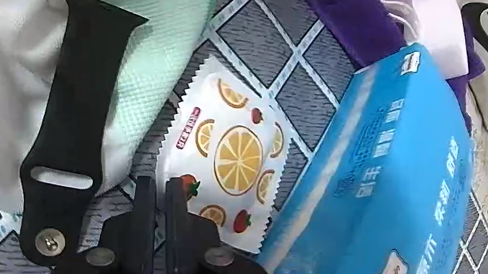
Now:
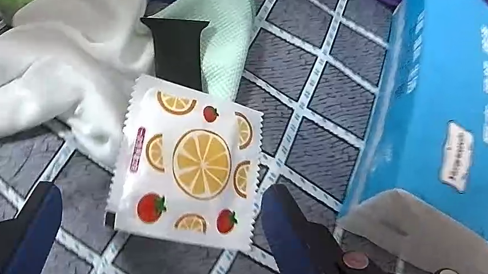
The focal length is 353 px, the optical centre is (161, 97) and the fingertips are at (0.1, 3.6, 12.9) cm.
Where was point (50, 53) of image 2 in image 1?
out of view
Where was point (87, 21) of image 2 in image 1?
out of view
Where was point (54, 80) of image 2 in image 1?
out of view
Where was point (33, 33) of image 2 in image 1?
out of view
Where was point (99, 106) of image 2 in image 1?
out of view
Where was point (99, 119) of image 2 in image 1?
out of view
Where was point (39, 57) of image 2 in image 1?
out of view
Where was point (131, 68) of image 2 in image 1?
[23, 56]
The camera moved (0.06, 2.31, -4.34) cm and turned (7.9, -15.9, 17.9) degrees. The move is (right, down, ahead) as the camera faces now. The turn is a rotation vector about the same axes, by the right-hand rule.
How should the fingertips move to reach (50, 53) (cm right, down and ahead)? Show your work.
In image 1: out of view, so can't triangulate
Depth: about 14.4 cm
Right of the camera: about -4.7 cm
Down from the camera: about -1.9 cm
Offset = (right, down, depth) - fingertips = (-4.7, -1.9, 14.4) - (0.1, 3.6, 12.9) = (-4.8, -5.5, 1.5) cm
Is that point where the fingertips would close? no
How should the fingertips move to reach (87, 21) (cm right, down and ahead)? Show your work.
In image 1: out of view, so can't triangulate
Depth: about 15.3 cm
Right of the camera = (x - centre x) * depth / focal length = (87 - 161) * 15.3 / 353 = -3.2 cm
Down from the camera = (y - centre y) * depth / focal length = (21 - 97) * 15.3 / 353 = -3.3 cm
Offset = (right, down, depth) - fingertips = (-3.2, -3.3, 15.3) - (0.1, 3.6, 12.9) = (-3.3, -6.9, 2.4) cm
Is that point where the fingertips would close? no
